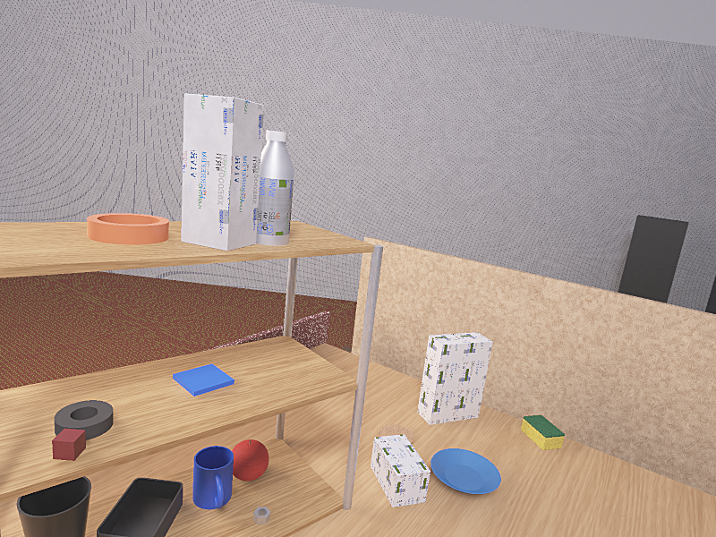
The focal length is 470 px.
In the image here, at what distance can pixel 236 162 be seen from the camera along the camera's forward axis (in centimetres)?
59.8

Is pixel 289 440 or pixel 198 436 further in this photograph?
pixel 289 440

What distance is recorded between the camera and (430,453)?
1.076 metres

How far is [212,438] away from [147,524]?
268 mm

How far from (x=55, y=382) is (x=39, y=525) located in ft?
0.639

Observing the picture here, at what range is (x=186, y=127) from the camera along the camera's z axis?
60.2 cm

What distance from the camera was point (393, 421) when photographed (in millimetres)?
1187

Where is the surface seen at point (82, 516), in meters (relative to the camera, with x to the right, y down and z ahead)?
(-0.399, 0.360, 0.682)

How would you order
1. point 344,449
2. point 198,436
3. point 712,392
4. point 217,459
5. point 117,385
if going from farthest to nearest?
point 712,392 → point 344,449 → point 217,459 → point 117,385 → point 198,436

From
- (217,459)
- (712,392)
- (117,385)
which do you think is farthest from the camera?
(712,392)

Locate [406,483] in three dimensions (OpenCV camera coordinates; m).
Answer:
(0.093, 0.408, 0.891)

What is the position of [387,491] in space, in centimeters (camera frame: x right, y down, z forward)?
(5.9, 43.6, 91.7)

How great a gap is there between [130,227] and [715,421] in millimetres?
1403

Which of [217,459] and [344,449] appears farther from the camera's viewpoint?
[344,449]

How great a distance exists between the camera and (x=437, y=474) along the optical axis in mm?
971

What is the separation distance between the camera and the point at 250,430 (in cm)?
108.4

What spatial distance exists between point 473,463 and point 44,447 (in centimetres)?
81.9

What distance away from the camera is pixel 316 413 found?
1189mm

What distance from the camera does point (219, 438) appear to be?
1.046 m

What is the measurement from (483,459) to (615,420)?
52.6 centimetres

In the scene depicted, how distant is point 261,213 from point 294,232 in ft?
0.465

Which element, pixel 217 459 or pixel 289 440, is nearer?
pixel 217 459

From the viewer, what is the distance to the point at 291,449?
1.017m
